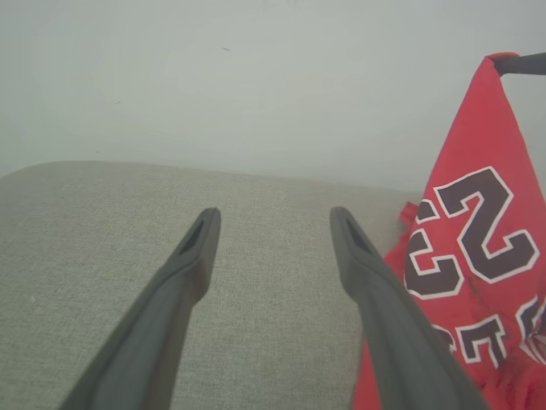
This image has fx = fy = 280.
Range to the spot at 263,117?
Roughly 551 mm.
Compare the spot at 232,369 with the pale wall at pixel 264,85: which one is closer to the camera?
The spot at 232,369.
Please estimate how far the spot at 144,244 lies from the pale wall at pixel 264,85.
That's roughly 376 mm.
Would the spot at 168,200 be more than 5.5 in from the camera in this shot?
yes
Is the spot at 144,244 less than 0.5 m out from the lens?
yes
